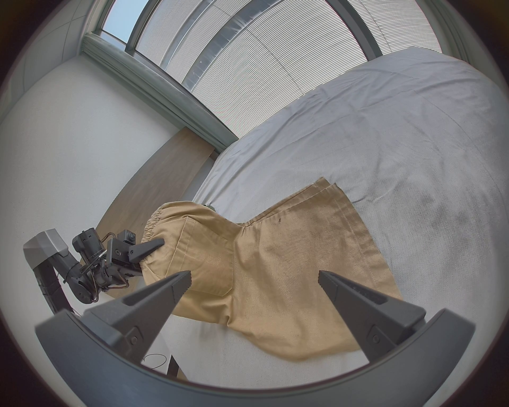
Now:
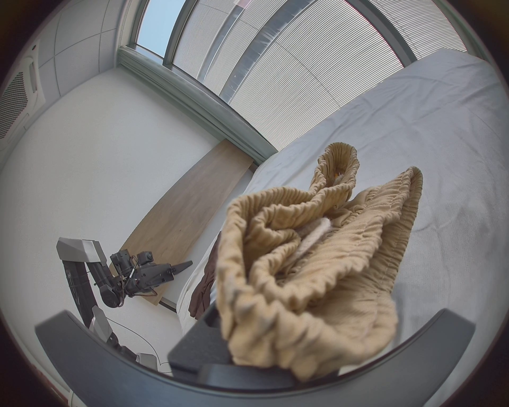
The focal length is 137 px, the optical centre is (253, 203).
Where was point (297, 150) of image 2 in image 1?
[255, 138]
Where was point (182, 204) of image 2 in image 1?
[142, 196]
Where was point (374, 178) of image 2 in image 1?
[317, 159]
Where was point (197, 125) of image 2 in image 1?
[157, 113]
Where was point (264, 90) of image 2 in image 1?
[226, 77]
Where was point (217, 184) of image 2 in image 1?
[177, 174]
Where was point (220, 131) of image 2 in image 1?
[180, 119]
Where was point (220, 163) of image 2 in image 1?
[180, 152]
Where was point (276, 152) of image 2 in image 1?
[236, 139]
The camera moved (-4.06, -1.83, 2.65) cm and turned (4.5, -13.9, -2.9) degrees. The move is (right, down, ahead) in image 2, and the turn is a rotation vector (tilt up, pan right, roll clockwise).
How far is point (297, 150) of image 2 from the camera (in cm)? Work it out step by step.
Same point in image 1: (255, 138)
Lens distortion: small
Corrected for the turn = (255, 138) rotated by (-4.5, 13.9, 2.9) degrees = (291, 150)
Parallax in x = 291 - 297 = -6 px, too small to triangulate
Depth ~ 82.9 cm
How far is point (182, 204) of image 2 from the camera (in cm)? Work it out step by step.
Same point in image 1: (142, 196)
Lens distortion: too large to triangulate
Depth ~ 94.3 cm
